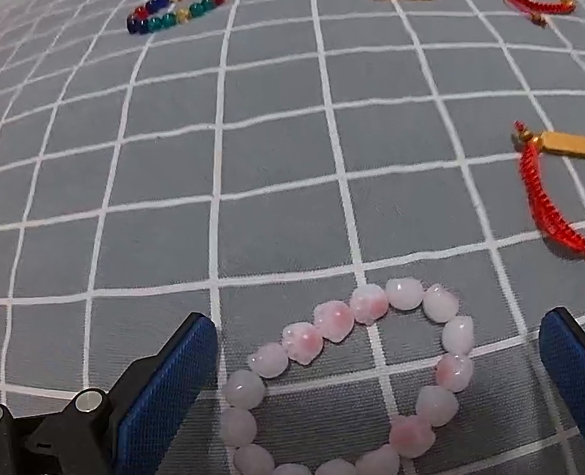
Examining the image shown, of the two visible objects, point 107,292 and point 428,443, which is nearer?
point 428,443

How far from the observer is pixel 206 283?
0.137m

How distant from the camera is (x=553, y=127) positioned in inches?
5.96

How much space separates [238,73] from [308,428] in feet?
0.523

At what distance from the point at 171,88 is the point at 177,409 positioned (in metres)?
0.153

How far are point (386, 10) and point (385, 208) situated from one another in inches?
5.35

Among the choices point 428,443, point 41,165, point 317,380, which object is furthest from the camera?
point 41,165

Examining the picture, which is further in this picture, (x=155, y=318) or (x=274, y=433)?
(x=155, y=318)

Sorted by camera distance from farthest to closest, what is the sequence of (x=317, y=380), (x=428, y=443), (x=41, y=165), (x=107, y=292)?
(x=41, y=165)
(x=107, y=292)
(x=317, y=380)
(x=428, y=443)

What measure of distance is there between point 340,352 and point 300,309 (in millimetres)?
19

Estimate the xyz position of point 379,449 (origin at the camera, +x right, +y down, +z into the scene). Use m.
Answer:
(0.021, 0.059, 0.098)

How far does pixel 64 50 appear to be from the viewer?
0.231 metres

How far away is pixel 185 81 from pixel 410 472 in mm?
191

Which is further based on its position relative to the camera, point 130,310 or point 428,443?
point 130,310

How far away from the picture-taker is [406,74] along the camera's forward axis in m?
0.174

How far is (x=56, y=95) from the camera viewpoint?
201 millimetres

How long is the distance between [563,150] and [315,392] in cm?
13.9

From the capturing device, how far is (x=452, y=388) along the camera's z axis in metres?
0.105

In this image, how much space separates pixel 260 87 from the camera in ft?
0.590

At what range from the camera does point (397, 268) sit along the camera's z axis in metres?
0.133

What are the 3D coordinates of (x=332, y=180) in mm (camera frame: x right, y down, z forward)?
(15, -22, 152)

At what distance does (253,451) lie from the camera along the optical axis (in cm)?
10.3

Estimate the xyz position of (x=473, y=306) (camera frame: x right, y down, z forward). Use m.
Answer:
(0.059, 0.024, 0.123)
